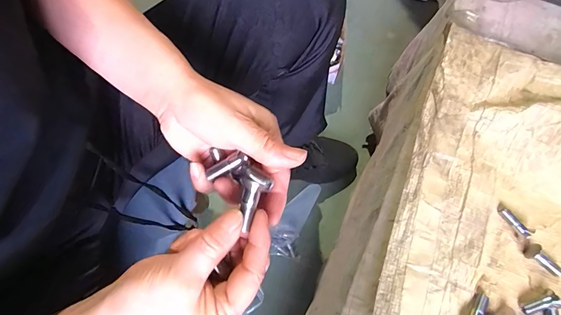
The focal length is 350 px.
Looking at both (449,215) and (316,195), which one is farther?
(316,195)

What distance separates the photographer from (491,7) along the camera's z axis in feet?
1.60

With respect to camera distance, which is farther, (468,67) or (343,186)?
(343,186)

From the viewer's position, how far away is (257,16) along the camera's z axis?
13.75 inches

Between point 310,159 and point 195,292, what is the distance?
459 mm

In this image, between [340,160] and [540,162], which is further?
[340,160]

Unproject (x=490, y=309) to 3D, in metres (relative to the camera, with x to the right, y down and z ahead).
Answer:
(0.215, 0.156, 0.367)

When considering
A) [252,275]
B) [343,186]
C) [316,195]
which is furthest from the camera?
[343,186]

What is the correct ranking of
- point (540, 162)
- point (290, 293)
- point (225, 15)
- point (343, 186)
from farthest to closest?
point (343, 186)
point (290, 293)
point (540, 162)
point (225, 15)

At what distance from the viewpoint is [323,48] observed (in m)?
0.40

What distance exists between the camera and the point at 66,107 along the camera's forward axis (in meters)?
0.29

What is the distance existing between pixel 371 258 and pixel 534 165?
218 mm

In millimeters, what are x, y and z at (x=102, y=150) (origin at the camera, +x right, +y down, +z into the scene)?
(-181, -7, 347)

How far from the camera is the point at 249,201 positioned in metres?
0.23

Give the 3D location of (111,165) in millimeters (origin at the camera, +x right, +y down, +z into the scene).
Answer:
(-179, 9, 362)

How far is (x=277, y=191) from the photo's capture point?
10.24 inches

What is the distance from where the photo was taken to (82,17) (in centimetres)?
25.8

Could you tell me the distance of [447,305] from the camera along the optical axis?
1.175 ft

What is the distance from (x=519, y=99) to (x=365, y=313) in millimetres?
304

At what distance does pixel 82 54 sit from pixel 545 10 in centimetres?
58.1

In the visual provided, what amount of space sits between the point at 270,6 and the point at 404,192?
244mm

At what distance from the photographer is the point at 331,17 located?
1.187 feet

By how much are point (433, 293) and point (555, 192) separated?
7.60 inches
